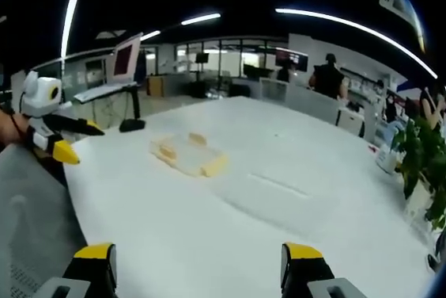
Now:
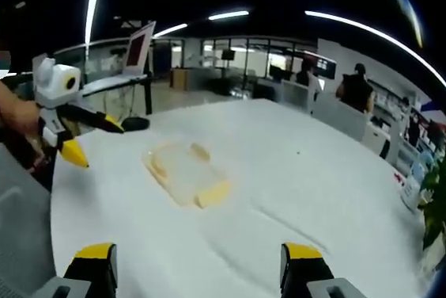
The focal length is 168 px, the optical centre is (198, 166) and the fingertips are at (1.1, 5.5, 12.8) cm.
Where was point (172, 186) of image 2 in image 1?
[180, 164]
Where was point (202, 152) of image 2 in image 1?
[199, 139]
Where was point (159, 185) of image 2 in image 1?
[167, 165]
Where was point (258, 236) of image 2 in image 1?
[260, 192]
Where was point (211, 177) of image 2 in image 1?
[211, 155]
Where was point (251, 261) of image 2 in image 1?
[259, 209]
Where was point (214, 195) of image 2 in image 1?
[216, 167]
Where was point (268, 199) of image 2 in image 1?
[260, 168]
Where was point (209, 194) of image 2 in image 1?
[212, 167]
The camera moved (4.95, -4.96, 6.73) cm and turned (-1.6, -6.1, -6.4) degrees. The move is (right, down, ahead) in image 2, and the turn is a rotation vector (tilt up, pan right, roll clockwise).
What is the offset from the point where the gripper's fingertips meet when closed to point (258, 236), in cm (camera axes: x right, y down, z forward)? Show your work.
Same point in image 1: (260, 192)
Lens distortion: too large to triangulate
Depth by eye ≈ 21.6 cm
Right of the camera ≈ 8.7 cm
Down from the camera ≈ 10.1 cm
Offset = (right, down, depth) - fingertips = (8.7, 10.1, 21.6) - (1.1, 5.5, 12.8) = (7.6, 4.6, 8.8) cm
Is that point where the fingertips would close? no
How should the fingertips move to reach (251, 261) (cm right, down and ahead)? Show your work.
Same point in image 1: (259, 209)
Lens distortion: too large to triangulate
Depth by eye ≈ 18.4 cm
Right of the camera ≈ 6.9 cm
Down from the camera ≈ 12.3 cm
Offset = (right, down, depth) - fingertips = (6.9, 12.3, 18.4) - (1.1, 5.5, 12.8) = (5.8, 6.8, 5.6) cm
Is that point where the fingertips would close? no
